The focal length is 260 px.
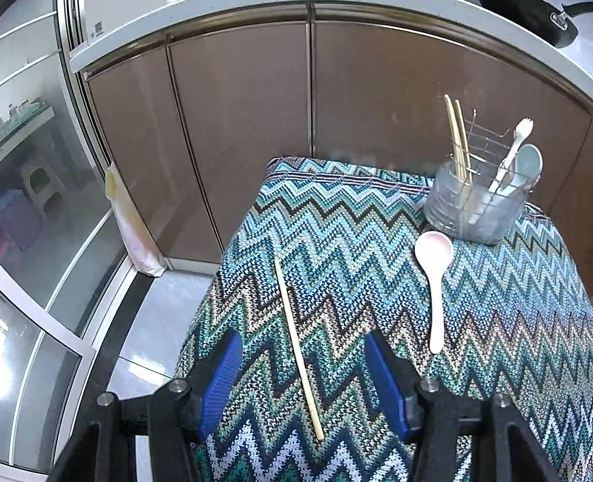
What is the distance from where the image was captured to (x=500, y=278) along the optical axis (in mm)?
273

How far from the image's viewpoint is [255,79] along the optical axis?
0.380 meters

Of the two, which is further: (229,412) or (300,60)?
(300,60)

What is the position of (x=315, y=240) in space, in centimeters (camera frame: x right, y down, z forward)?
(2.3, -0.1, 32.5)

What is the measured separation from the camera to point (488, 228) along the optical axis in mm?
296

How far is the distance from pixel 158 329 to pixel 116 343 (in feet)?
0.626

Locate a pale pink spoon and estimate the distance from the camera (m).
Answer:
(434, 276), 0.275 m

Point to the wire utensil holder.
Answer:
(475, 208)

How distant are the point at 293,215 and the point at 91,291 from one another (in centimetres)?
88.4

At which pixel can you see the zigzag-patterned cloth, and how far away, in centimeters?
(520, 319), 22.9 centimeters

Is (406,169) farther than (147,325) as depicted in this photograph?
No

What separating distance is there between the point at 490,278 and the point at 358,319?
0.654 ft

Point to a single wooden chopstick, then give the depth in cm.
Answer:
[299, 353], 22.3 cm

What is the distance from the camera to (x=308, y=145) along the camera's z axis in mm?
461

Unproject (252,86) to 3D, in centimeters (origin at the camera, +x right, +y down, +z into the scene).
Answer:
(-7.7, -26.7, 39.0)

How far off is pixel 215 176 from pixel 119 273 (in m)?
0.665

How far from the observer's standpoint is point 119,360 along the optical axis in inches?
26.28

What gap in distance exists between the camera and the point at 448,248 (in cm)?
28.4

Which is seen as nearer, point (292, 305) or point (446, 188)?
point (292, 305)

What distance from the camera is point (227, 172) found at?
1.768 feet

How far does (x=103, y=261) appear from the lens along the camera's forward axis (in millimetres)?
804
